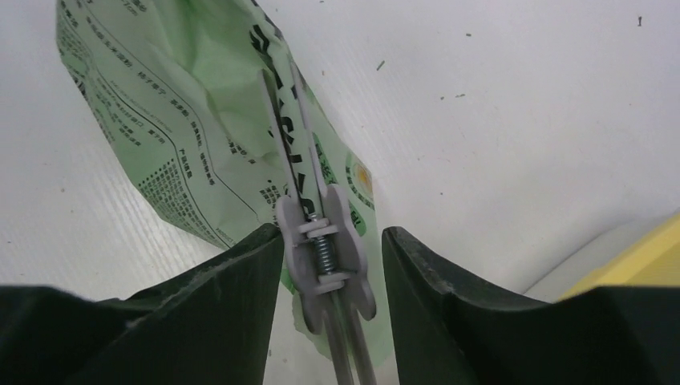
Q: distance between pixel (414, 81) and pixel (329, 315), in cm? 23.4 centimeters
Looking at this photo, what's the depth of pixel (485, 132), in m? 0.311 meters
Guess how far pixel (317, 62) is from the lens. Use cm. 29.1 centimeters
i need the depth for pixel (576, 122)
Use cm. 32.9 centimeters
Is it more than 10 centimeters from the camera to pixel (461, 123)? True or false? True
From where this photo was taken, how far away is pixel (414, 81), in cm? 30.5 centimeters
